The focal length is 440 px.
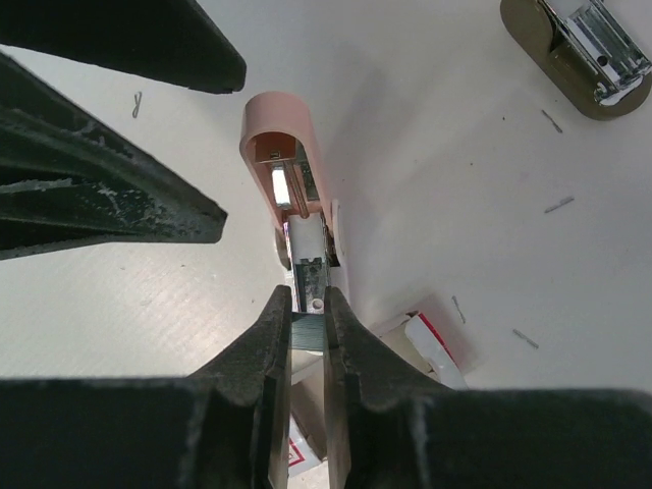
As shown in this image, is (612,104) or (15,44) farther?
(612,104)

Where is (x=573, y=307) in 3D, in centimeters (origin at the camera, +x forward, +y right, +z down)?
(18.4, 10.3, 2.6)

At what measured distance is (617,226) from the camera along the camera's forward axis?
0.593 ft

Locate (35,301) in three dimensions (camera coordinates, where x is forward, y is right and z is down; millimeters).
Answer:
(215, -146, 28)

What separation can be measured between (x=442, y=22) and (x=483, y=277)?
0.110 metres

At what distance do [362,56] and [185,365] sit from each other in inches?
6.41

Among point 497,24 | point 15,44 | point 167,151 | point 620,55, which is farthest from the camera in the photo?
point 167,151

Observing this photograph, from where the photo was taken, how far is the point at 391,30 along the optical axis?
0.620 ft

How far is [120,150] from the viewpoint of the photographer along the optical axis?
0.299 feet

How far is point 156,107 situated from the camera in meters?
0.203

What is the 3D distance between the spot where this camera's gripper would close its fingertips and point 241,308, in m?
0.063

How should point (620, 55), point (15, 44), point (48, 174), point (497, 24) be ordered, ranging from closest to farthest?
1. point (48, 174)
2. point (15, 44)
3. point (620, 55)
4. point (497, 24)

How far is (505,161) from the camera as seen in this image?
0.608 ft

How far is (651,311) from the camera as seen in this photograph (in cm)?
18.0

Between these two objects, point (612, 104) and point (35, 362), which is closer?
point (612, 104)

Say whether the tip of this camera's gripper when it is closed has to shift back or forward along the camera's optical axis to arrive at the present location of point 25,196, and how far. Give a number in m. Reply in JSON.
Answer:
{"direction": "back", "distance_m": 0.053}

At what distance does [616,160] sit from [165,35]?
0.177m

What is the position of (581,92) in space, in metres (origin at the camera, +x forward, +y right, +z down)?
(0.174, 0.100, -0.060)

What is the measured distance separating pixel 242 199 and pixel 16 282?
0.413 ft

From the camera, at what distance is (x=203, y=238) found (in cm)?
11.7

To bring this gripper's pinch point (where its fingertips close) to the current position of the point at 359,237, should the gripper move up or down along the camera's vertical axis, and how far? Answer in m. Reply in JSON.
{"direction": "up", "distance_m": 0.020}

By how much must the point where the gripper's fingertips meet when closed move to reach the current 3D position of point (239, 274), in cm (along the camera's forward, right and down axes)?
(5.2, -3.4, -0.3)

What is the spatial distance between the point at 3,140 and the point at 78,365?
0.545 feet

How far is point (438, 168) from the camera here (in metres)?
0.189

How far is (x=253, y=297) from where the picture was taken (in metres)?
0.201

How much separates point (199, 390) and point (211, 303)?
0.176 m

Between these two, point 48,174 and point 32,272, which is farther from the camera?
point 32,272
